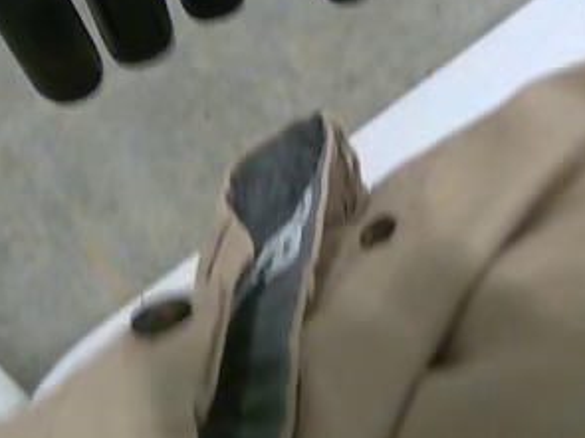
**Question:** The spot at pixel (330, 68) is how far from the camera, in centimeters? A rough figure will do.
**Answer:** About 52 cm.

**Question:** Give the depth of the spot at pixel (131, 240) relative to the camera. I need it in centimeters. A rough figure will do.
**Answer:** Estimated at 53 cm.

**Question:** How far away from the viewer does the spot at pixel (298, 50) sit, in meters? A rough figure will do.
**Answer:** Roughly 0.51 m.

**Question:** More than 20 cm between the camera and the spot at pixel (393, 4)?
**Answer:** yes

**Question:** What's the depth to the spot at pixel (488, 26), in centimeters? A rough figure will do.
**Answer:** I'd estimate 53 cm.

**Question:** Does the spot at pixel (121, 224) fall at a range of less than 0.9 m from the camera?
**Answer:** yes

